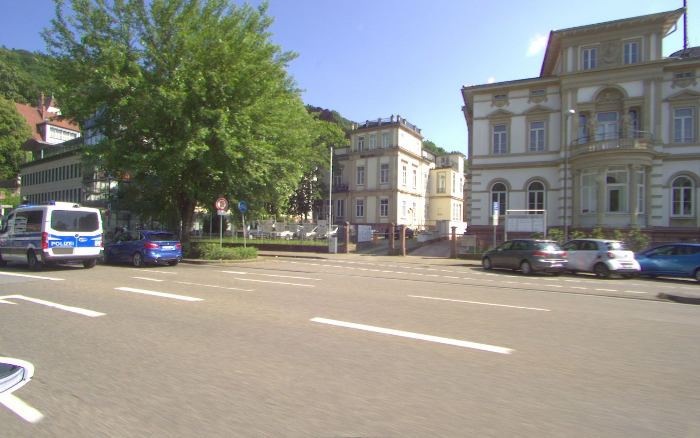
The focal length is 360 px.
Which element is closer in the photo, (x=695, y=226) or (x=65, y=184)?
(x=695, y=226)

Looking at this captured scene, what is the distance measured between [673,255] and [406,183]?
33.5 meters

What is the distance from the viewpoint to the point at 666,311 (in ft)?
25.1

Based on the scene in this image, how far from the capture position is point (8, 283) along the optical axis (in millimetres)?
9383

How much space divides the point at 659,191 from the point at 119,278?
1128 inches

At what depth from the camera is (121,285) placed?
9315 millimetres

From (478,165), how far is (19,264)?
88.5 ft

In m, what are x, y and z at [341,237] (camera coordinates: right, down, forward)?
(-0.72, 0.91, 28.83)

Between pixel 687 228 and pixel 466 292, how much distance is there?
864 inches

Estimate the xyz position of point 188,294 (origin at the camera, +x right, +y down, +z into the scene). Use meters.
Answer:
(-3.64, 1.49, 8.05)

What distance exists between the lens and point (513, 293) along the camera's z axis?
9.67 meters

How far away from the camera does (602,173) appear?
21856 mm

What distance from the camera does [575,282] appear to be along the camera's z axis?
41.8ft

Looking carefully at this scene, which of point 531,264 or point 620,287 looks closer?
point 620,287

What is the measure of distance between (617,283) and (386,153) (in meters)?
34.4

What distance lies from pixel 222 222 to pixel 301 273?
21.6 meters

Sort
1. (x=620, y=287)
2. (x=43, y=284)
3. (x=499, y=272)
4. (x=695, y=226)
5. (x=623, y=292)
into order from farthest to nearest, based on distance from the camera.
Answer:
1. (x=695, y=226)
2. (x=499, y=272)
3. (x=620, y=287)
4. (x=623, y=292)
5. (x=43, y=284)

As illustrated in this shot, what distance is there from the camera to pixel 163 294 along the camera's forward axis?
8041mm

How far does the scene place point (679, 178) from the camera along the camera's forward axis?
2260 cm

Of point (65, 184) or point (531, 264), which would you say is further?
point (65, 184)

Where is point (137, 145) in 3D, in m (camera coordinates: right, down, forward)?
(-11.09, -4.01, 18.64)

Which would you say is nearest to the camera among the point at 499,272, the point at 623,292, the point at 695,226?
the point at 623,292

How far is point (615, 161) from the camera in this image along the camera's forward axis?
2142cm
